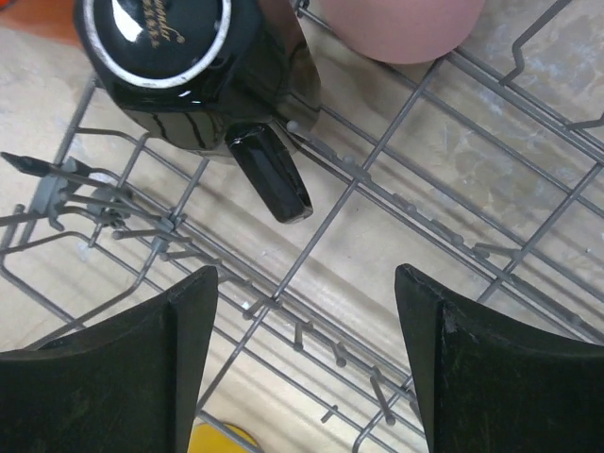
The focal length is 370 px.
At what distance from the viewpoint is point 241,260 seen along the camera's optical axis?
296 millimetres

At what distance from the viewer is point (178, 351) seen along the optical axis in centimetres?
10.4

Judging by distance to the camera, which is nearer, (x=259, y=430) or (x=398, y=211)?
(x=398, y=211)

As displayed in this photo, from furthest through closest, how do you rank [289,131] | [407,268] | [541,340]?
[289,131]
[407,268]
[541,340]

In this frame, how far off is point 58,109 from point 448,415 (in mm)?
345

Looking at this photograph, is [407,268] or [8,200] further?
[8,200]

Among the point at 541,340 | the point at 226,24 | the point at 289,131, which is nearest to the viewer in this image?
the point at 541,340

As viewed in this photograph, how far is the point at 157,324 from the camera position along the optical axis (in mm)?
90

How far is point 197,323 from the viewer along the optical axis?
0.12 meters

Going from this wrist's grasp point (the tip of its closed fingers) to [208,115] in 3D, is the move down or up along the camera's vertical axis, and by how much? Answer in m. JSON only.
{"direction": "up", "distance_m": 0.054}

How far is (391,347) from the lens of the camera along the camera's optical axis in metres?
0.29

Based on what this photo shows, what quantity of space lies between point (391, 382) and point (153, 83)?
26.2 centimetres

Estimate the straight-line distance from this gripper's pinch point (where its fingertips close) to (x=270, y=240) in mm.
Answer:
142

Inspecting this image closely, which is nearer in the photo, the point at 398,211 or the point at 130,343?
the point at 130,343

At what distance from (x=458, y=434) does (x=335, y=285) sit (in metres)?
0.20

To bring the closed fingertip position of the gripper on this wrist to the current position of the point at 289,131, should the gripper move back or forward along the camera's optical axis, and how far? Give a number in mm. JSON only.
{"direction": "forward", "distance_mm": 21}

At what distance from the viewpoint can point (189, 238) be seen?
28.3 centimetres

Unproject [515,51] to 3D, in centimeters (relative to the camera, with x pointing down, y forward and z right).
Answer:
(-10.8, 21.9, 12.4)

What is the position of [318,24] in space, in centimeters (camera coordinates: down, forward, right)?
(-13.9, 24.6, 0.7)

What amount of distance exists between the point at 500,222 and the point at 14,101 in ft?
1.28

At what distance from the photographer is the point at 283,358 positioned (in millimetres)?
309

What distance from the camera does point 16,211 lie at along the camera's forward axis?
20.9 centimetres

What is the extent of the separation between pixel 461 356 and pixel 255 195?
21.9 centimetres

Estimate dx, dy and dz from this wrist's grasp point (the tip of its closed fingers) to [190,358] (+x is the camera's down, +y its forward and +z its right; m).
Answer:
(0.023, -0.036, -0.035)

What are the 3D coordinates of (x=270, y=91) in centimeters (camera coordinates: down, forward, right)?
(-5.1, 13.4, -1.4)

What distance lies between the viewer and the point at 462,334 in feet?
0.27

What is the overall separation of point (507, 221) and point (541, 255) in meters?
0.03
